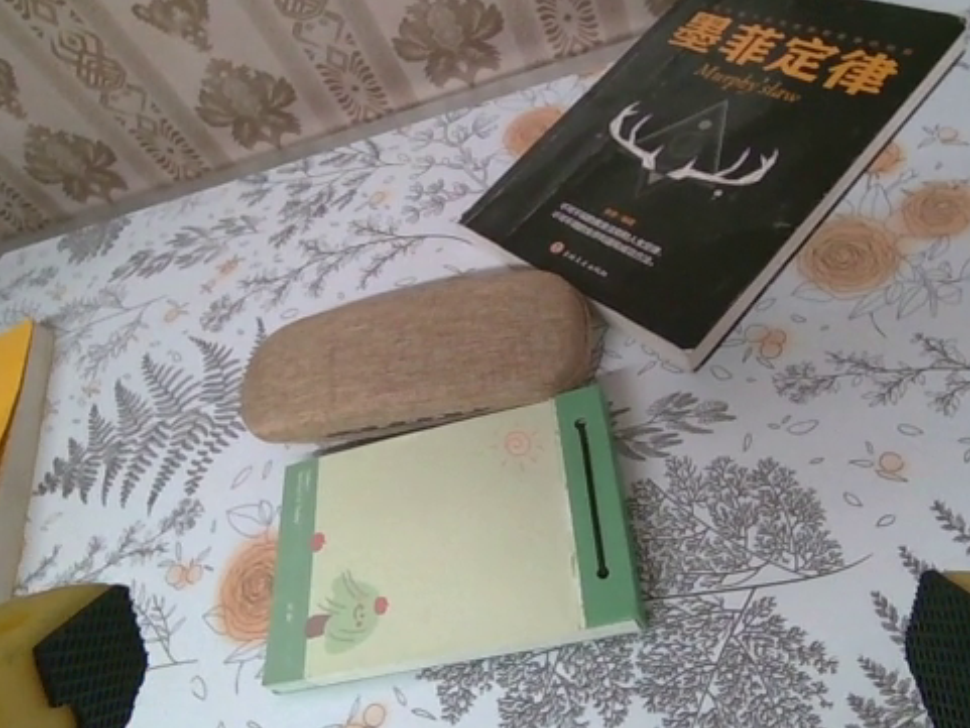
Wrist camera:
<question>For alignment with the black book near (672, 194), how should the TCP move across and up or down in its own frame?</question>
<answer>Right: 73 mm, down: 30 mm.</answer>
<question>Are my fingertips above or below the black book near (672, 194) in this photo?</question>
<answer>Below.</answer>
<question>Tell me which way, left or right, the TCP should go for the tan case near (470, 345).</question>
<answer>Left.</answer>
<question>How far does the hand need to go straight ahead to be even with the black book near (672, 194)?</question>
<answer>278 mm.</answer>
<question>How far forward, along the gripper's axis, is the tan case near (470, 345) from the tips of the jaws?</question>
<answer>215 mm.</answer>
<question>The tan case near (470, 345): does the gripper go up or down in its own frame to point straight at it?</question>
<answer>Down.</answer>
